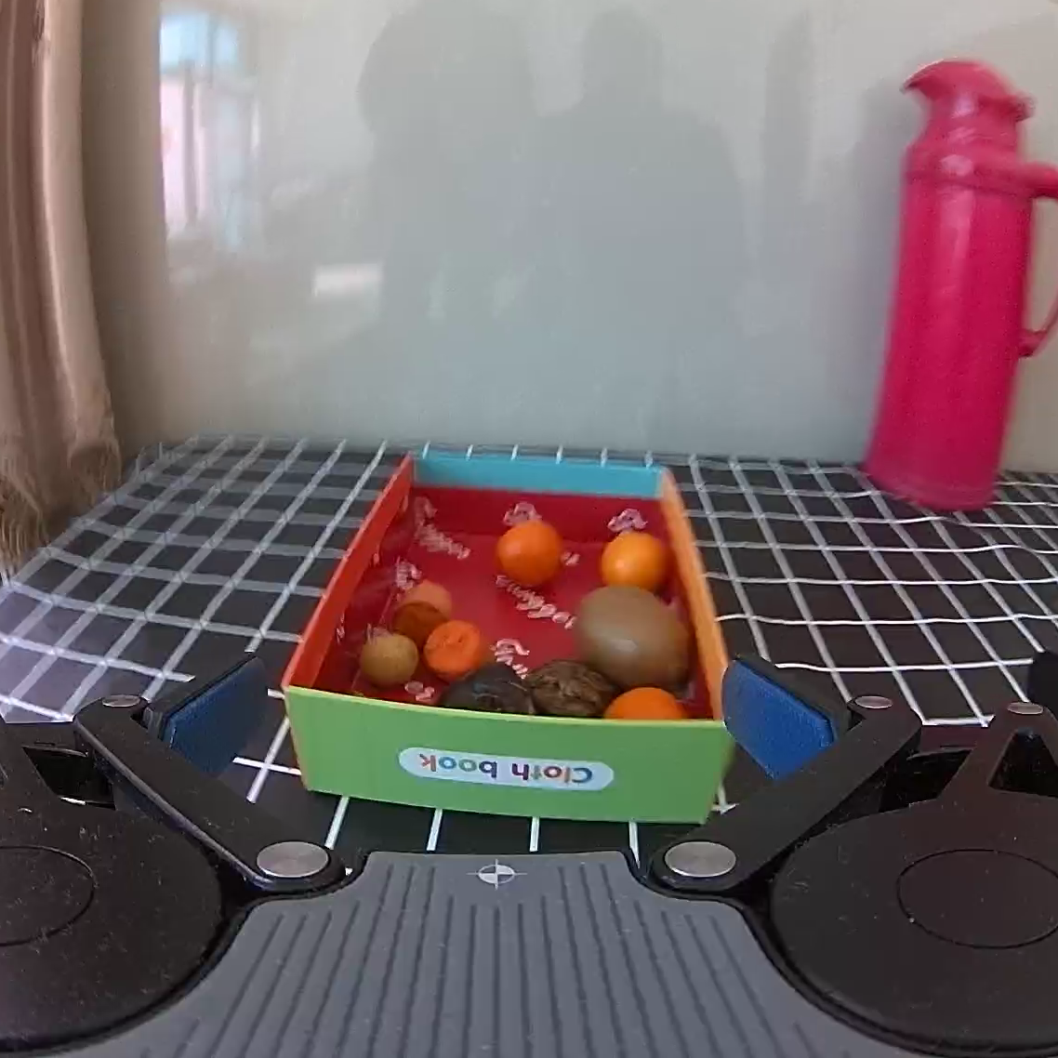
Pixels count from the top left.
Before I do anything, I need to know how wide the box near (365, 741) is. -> 16.8 centimetres
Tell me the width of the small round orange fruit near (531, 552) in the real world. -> 3.9 centimetres
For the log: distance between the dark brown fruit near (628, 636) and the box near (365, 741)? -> 12.5 centimetres
